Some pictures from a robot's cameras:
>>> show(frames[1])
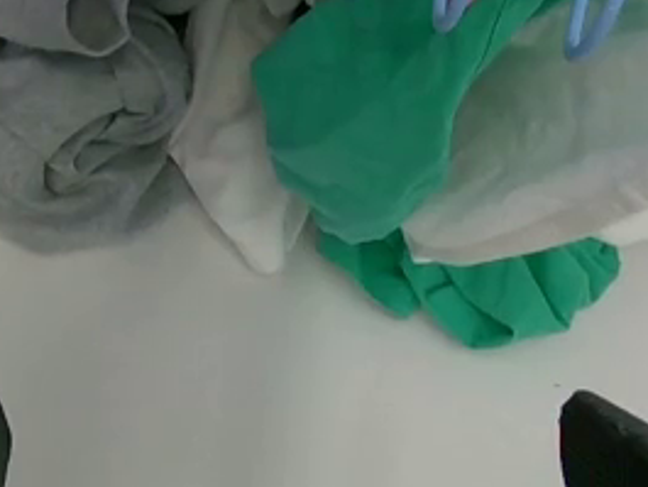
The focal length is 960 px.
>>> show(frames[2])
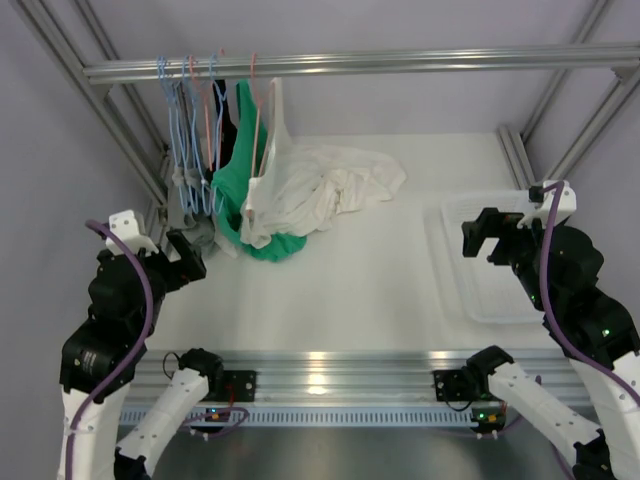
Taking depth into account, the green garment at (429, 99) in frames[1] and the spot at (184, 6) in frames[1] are 21.8 cm apart.
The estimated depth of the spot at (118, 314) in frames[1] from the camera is 47.2 cm.
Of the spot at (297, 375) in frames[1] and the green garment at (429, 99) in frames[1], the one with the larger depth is the spot at (297, 375) in frames[1].
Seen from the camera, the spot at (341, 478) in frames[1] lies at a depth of 46.5 cm.
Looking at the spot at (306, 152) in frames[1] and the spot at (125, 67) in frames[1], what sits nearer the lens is the spot at (306, 152) in frames[1].
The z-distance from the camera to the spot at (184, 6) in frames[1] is 46.5 cm.
